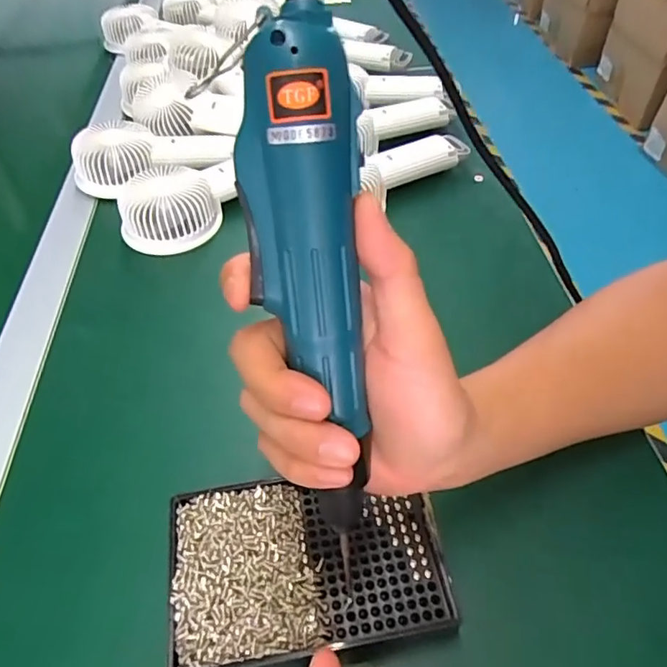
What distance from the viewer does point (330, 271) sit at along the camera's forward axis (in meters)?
0.20

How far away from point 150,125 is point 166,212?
144mm

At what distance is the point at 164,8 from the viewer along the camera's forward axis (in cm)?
75.0

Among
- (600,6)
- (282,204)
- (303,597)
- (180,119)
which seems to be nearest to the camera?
(282,204)

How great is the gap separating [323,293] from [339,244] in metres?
0.02

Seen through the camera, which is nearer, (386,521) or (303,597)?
(303,597)

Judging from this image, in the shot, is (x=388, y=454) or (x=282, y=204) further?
(x=388, y=454)

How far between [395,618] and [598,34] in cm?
256.1

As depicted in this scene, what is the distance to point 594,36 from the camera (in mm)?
2150

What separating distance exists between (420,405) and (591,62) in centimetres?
255.8

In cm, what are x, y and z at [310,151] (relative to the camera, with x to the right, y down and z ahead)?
(-0.8, -6.2, 17.9)

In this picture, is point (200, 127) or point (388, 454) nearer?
point (388, 454)

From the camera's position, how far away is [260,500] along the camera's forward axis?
287 millimetres

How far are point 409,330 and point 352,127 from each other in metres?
0.08

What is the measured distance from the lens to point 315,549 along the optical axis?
27.8cm

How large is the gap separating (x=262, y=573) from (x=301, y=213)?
181mm

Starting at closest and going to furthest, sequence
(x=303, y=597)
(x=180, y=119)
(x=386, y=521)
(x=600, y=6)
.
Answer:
1. (x=303, y=597)
2. (x=386, y=521)
3. (x=180, y=119)
4. (x=600, y=6)

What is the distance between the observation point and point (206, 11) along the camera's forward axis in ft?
2.42

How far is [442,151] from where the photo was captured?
0.50m

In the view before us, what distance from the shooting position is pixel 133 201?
0.45 m

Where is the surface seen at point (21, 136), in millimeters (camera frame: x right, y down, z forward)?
(-966, -612, 1595)

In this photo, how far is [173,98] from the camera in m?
0.53

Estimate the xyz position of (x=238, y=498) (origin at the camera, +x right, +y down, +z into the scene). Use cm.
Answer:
(-5.2, 9.0, 28.7)
